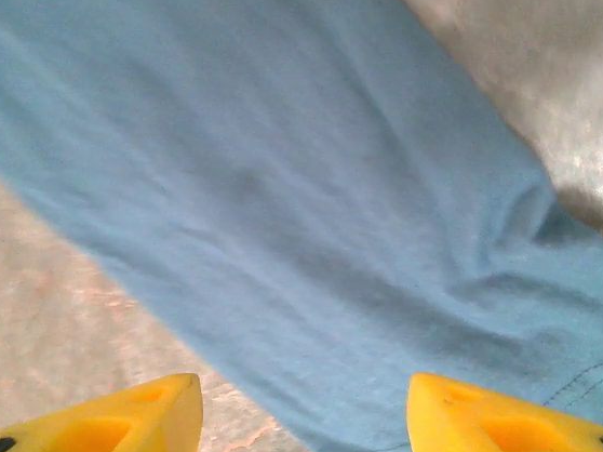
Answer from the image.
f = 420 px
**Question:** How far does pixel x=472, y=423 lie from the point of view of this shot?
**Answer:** 6.7 centimeters

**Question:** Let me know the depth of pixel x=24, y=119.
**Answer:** 21.7 centimeters

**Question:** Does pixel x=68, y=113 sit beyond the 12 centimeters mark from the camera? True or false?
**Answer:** true

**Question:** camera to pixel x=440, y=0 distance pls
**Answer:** 12.0 centimeters

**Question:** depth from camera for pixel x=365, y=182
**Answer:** 15.7 centimeters

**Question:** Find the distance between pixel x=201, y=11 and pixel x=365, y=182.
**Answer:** 8.4 centimeters

